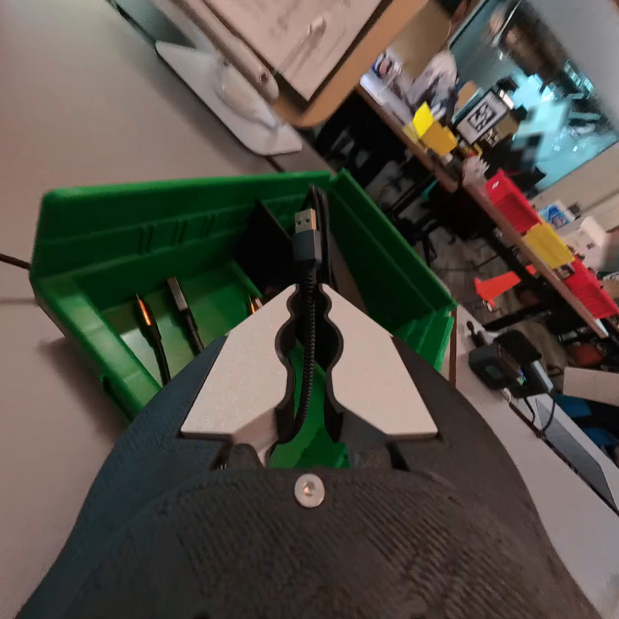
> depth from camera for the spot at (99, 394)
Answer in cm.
16.7 centimeters
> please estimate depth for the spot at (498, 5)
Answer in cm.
416.2 centimeters
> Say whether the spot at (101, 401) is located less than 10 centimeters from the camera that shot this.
no
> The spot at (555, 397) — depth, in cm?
260.4 centimeters
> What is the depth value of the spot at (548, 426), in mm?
515 millimeters
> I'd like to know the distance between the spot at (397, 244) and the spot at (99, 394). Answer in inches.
12.2 inches
